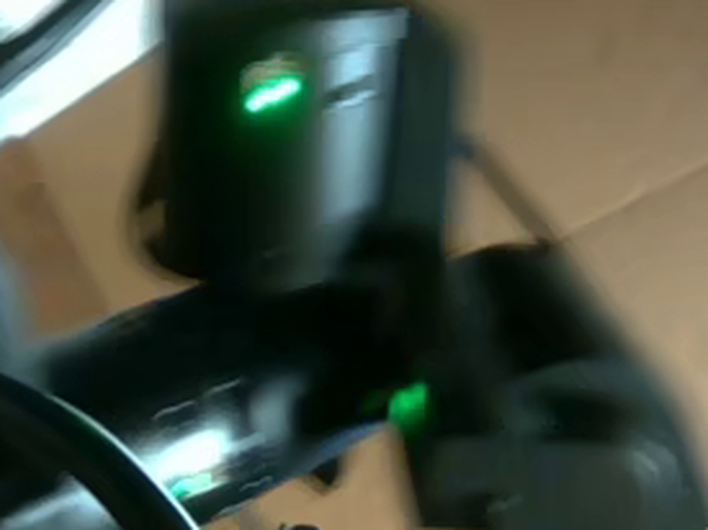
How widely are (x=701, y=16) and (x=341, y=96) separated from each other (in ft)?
2.651

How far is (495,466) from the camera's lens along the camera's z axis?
0.197 meters

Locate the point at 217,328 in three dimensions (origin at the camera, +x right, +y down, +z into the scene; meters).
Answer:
(-0.032, 0.015, 0.194)

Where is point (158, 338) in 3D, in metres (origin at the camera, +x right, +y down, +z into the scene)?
(-0.045, 0.017, 0.188)

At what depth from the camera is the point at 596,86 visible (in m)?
0.898

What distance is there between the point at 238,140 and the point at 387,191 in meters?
0.037

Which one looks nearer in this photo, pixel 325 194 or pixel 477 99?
pixel 325 194

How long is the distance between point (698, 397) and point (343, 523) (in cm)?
40.5

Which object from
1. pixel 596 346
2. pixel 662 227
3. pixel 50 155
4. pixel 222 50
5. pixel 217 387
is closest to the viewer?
pixel 222 50

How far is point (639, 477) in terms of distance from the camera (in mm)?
200

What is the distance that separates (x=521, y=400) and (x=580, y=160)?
74.8 centimetres

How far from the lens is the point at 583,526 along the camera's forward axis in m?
0.201

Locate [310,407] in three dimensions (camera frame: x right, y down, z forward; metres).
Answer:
(-0.011, 0.035, 0.203)

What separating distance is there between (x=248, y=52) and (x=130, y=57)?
84.6 centimetres

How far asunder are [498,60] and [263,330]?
2.517ft

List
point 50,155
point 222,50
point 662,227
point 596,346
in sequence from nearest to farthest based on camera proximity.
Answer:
point 222,50, point 596,346, point 662,227, point 50,155

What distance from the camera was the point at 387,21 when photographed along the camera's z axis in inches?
6.90

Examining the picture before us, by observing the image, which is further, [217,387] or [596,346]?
[596,346]

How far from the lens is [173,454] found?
17.7cm

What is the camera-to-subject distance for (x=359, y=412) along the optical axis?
21.3cm

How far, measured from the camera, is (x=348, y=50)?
6.75 inches

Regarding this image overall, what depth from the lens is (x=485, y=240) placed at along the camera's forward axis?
3.051ft
